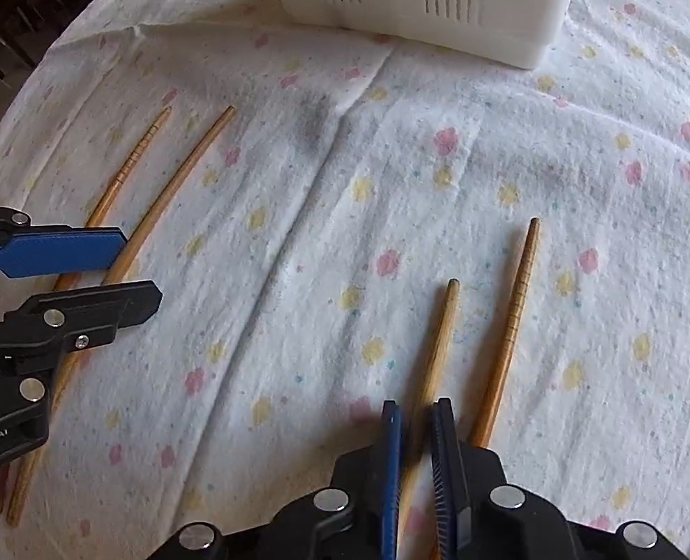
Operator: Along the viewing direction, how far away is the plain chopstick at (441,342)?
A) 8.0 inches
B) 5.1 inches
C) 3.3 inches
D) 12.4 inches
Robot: B)
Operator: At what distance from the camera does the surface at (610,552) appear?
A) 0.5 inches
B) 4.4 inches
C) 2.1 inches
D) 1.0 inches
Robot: C)
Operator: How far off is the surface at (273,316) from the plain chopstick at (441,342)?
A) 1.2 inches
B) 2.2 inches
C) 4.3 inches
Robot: B)
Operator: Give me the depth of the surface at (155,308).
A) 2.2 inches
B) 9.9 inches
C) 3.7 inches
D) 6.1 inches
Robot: D)
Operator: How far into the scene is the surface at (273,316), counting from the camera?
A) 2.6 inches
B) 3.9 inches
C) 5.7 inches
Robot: C)
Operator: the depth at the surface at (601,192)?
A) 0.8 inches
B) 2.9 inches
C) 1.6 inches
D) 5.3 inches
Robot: D)
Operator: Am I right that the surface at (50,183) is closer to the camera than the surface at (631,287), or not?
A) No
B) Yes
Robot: A)
